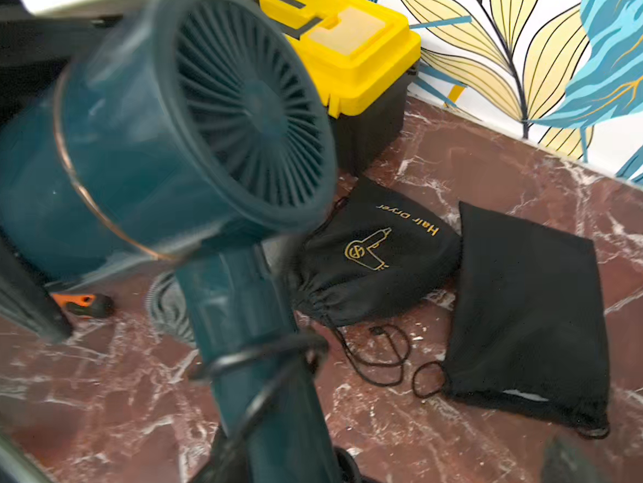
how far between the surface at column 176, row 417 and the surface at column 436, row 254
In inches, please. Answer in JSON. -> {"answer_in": 13.4}
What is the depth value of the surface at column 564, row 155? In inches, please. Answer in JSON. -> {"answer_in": 23.5}
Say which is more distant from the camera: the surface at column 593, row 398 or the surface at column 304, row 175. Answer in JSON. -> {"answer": "surface at column 593, row 398"}
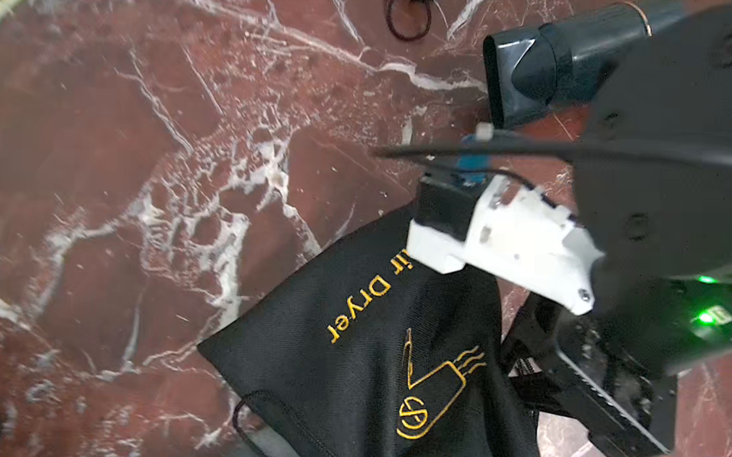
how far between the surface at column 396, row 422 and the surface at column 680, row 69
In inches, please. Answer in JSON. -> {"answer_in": 7.1}
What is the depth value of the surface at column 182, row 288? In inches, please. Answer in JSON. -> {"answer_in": 12.5}
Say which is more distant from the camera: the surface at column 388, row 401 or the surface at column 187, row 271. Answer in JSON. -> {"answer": "surface at column 187, row 271"}
